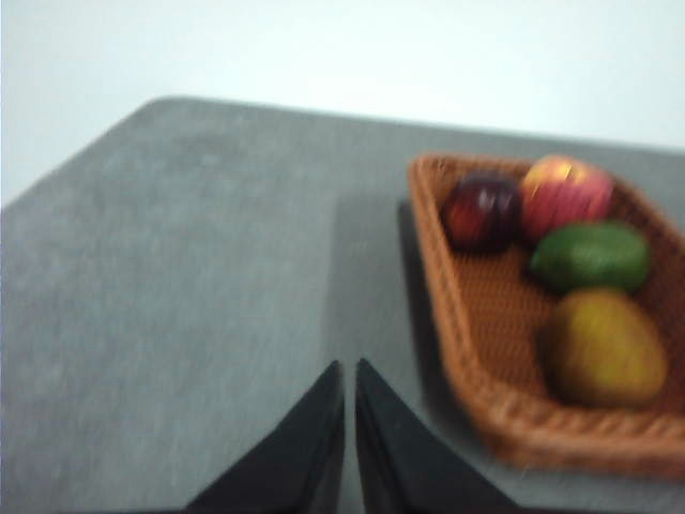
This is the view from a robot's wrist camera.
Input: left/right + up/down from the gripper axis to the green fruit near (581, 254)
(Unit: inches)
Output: Right by 6.2 in, then down by 1.7 in
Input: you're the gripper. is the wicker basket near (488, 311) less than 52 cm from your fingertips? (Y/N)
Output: Y
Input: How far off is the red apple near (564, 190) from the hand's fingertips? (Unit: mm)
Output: Around 308 mm
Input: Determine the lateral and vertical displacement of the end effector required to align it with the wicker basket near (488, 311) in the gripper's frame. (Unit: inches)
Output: Right by 3.7 in, then down by 3.2 in
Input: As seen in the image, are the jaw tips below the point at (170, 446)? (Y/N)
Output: N
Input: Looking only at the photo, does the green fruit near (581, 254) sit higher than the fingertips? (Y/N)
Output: Y
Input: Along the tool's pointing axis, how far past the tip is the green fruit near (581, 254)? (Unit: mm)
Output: Around 208 mm
